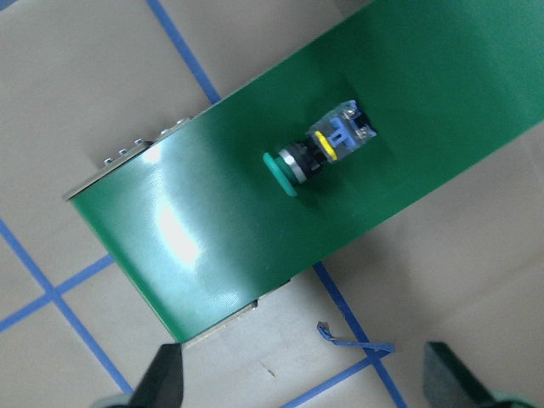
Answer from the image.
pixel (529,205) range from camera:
40.2 centimetres
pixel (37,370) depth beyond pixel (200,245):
8.8 centimetres
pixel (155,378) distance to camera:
11.8 centimetres
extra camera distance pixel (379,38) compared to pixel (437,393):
16.1 centimetres
